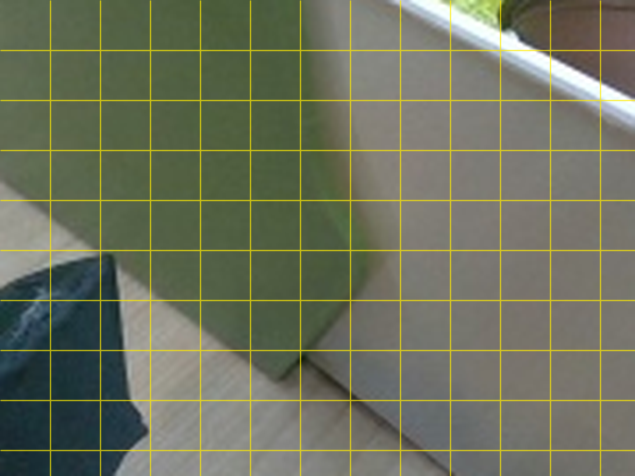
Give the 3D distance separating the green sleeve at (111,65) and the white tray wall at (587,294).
about 94 millimetres

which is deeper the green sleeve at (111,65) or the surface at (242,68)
the green sleeve at (111,65)

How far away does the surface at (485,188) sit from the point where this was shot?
about 88 millimetres

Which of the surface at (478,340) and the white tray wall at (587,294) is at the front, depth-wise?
the white tray wall at (587,294)

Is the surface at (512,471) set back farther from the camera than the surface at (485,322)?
yes

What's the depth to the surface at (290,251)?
about 137 millimetres

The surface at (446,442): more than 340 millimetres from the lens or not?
no

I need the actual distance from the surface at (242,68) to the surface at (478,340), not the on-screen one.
about 52 millimetres

